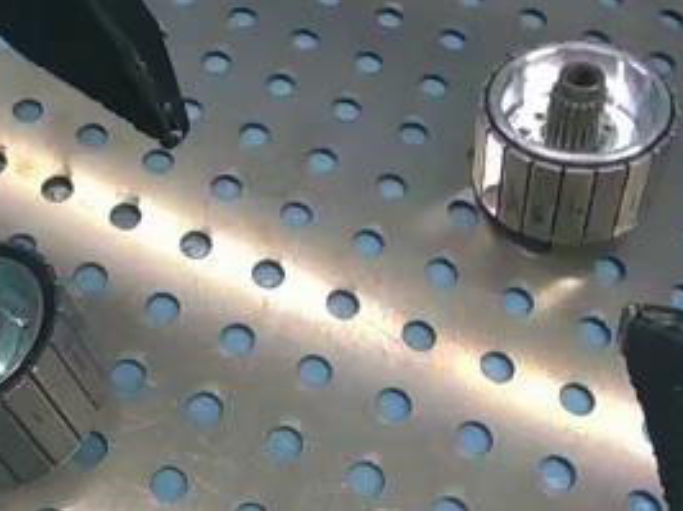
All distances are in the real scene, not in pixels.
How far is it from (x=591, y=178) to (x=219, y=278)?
0.247ft

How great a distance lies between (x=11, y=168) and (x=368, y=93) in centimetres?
8.5

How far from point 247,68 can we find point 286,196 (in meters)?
0.037

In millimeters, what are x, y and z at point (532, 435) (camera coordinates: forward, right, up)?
(204, 36, -34)

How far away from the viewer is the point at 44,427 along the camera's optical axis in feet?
0.521

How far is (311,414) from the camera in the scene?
0.197 metres

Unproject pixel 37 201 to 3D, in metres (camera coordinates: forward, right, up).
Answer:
(0.210, -0.065, 0.011)

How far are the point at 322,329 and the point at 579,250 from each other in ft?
0.199

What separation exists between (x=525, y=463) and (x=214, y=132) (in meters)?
0.096

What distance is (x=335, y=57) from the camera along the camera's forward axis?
0.247 meters

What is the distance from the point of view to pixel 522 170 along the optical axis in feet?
0.692

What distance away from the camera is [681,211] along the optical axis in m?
0.241

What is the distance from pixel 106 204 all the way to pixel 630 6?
0.485ft

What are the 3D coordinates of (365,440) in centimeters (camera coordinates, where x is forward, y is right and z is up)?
(19.6, 0.4, -3.5)

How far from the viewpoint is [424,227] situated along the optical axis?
22.5 cm

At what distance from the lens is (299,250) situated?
21.6 centimetres

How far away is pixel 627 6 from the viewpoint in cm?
27.5

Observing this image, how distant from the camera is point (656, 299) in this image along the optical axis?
227 mm
